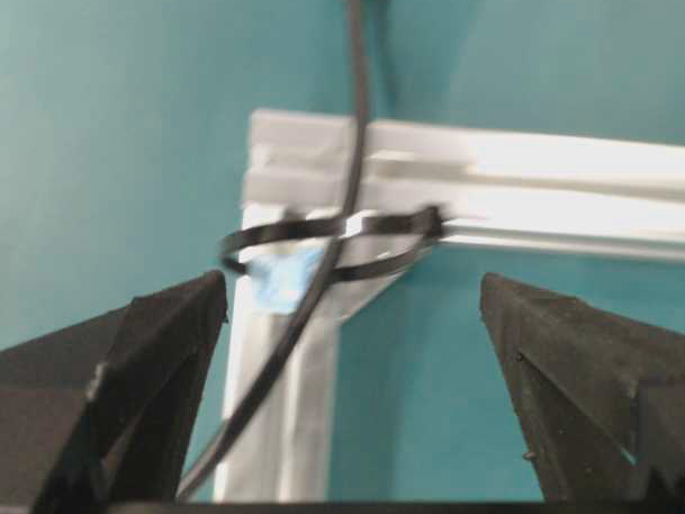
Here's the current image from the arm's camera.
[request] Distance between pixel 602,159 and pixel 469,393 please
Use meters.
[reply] That's roughly 0.084 m.
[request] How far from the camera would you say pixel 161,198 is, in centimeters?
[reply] 24.1 cm from the camera.
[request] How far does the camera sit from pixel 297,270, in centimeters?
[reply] Approximately 20.3 cm.
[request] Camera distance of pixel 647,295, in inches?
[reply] It's roughly 9.6 in from the lens.
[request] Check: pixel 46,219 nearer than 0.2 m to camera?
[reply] no
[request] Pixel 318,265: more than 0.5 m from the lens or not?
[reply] no
